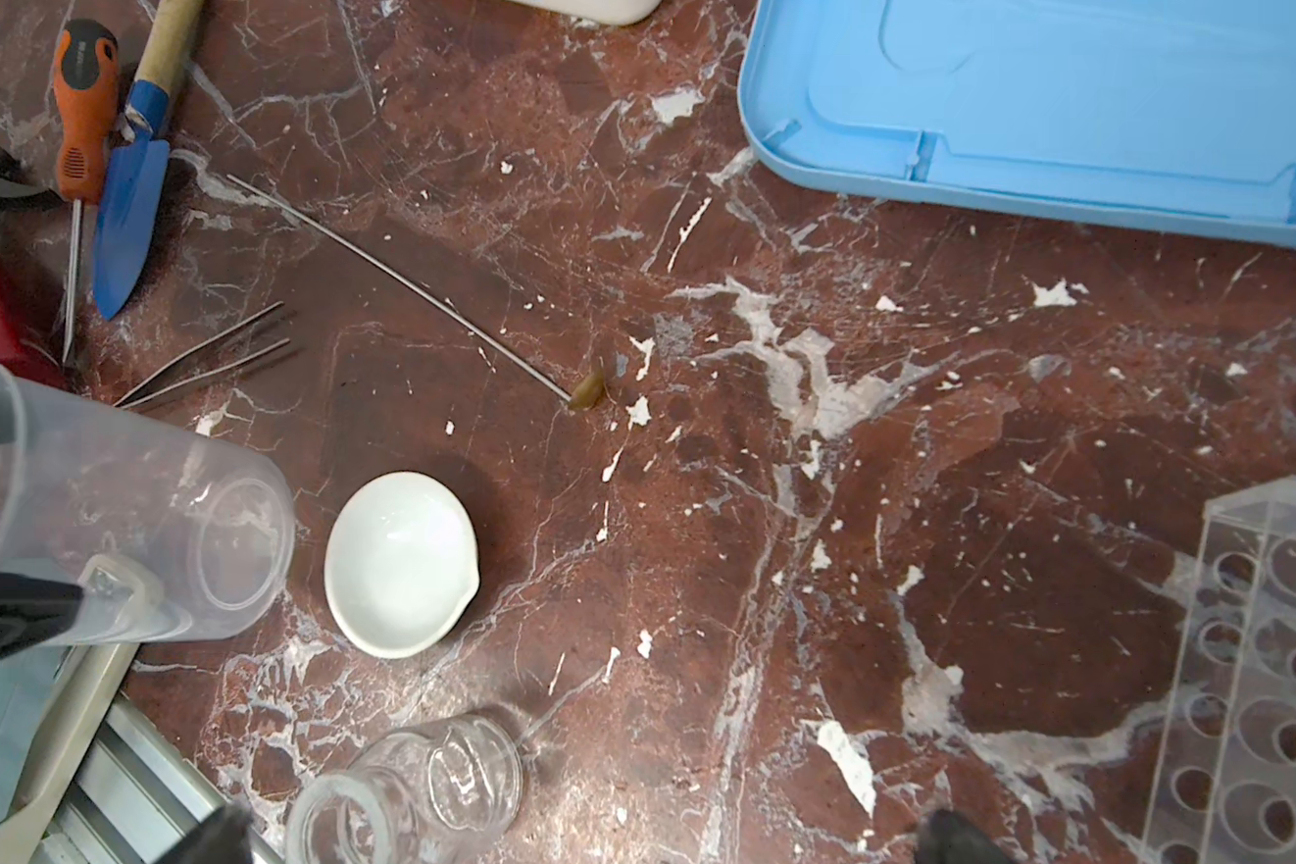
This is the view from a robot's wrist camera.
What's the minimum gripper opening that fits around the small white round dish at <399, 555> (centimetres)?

6.6 cm

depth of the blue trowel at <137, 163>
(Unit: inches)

14.6 in

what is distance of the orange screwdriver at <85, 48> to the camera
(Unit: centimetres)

38.1 cm

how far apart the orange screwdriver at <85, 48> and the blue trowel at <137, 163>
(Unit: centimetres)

7.7 cm

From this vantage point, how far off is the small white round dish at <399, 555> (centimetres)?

26.8 cm

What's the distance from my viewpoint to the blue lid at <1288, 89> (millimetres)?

202 mm

